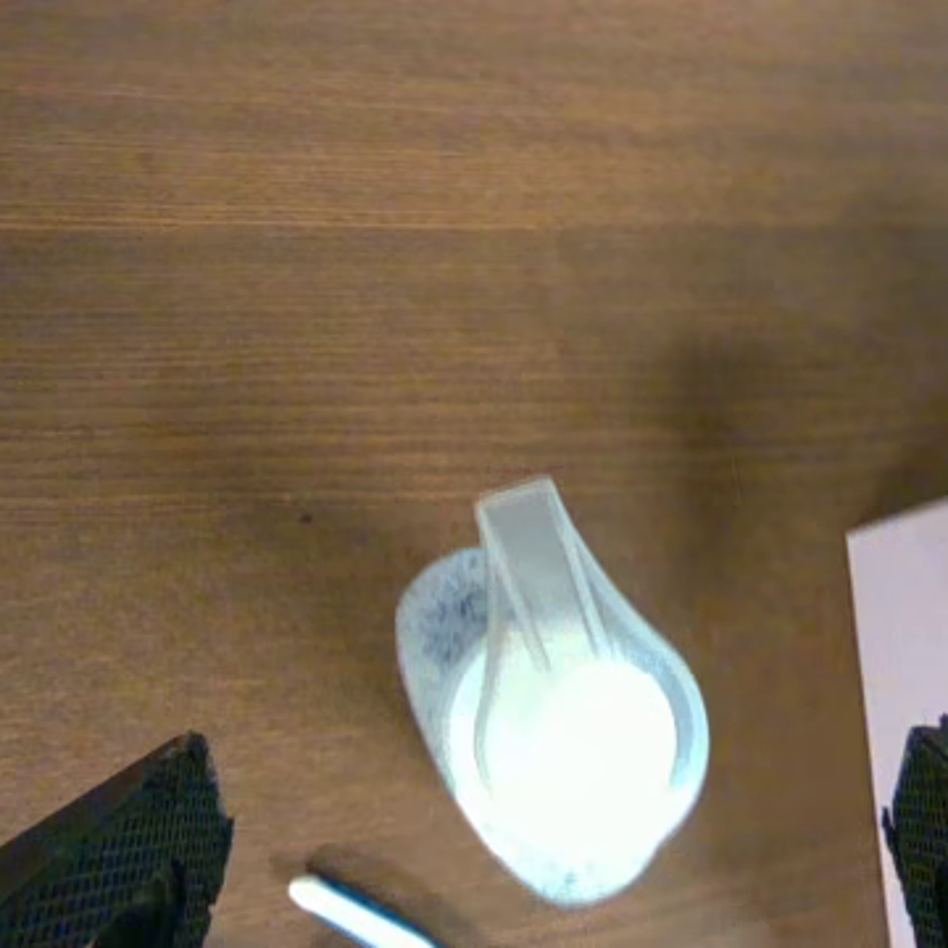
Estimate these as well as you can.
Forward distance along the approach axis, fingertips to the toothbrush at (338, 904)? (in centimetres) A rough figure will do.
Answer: 10 centimetres
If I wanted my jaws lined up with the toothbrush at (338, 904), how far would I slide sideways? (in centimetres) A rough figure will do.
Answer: 7 centimetres to the left
